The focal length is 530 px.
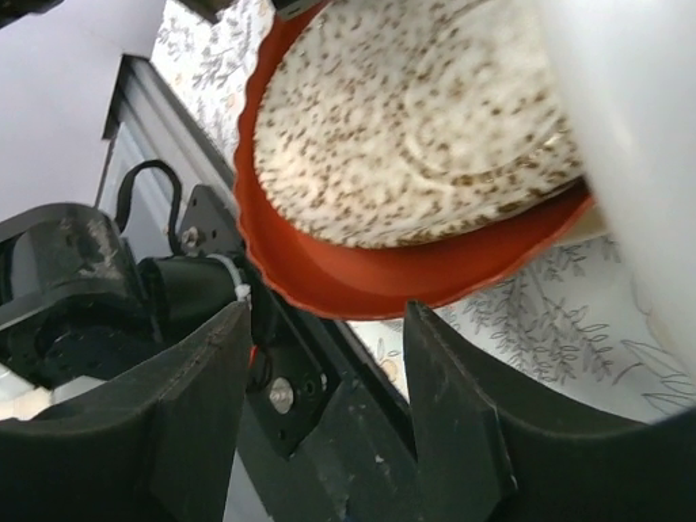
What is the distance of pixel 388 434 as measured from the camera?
0.26 meters

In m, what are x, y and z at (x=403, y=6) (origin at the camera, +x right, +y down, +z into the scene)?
(0.020, -0.094, 0.194)

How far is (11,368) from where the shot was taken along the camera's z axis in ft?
0.81

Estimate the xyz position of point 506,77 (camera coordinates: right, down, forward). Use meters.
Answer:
(0.048, -0.055, 0.161)

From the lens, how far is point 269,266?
209 mm

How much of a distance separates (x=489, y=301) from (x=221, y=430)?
5.19 inches

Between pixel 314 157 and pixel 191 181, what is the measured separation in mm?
224

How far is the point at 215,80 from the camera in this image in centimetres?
38.4

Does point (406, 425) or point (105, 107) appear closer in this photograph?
point (406, 425)

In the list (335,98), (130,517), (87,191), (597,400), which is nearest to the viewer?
(130,517)

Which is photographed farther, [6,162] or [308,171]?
[6,162]

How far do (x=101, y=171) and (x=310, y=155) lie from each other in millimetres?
445

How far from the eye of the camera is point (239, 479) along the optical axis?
351 mm

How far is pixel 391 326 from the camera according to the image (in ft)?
0.82

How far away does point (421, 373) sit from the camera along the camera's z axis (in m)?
0.12

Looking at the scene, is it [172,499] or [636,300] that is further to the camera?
[636,300]

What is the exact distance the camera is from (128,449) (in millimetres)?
61

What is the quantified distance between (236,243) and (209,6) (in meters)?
0.21

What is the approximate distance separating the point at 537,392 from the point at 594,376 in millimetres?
111

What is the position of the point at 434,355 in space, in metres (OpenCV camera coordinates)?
(0.017, 0.018, 0.105)

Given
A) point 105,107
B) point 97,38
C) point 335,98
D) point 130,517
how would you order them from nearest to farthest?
1. point 130,517
2. point 335,98
3. point 97,38
4. point 105,107

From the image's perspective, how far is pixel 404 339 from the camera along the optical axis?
0.15m

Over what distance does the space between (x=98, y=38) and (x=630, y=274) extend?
1.637 ft
